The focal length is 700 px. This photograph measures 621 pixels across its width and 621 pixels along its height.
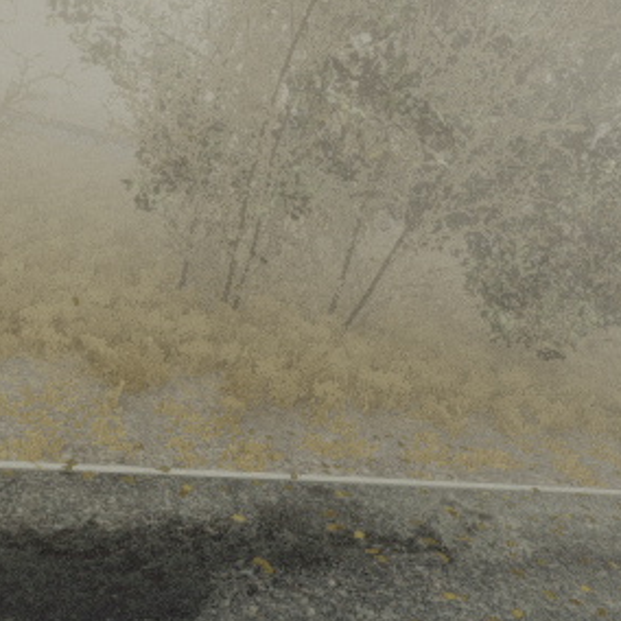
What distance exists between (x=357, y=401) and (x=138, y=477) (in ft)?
16.1

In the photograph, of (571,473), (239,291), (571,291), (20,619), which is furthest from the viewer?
(571,291)

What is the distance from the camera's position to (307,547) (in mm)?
7109

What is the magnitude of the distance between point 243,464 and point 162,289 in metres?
7.11

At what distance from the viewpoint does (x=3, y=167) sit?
2013 centimetres

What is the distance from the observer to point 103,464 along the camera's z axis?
7794 millimetres

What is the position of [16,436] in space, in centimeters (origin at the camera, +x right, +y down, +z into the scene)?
(-342, 151, 812)

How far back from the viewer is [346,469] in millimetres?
9398

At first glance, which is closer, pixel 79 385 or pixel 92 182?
pixel 79 385

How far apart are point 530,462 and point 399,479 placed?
136 inches

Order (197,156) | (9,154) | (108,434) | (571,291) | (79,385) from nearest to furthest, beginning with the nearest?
(108,434) < (79,385) < (197,156) < (571,291) < (9,154)

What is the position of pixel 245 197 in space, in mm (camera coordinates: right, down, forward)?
(-1140, -1908, 12885)

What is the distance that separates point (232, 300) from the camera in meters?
14.8

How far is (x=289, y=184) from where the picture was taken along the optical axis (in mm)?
13879

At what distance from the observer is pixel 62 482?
23.5 ft

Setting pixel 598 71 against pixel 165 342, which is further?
pixel 598 71

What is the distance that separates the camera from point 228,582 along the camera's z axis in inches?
244

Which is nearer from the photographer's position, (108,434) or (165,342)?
(108,434)

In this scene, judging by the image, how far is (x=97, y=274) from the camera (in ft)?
47.6

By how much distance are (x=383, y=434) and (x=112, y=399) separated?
428 centimetres

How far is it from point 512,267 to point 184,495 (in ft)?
35.7

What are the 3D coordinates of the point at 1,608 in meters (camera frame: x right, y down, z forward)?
(-2.39, 2.32, 5.21)

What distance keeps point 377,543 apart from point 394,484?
5.55 feet
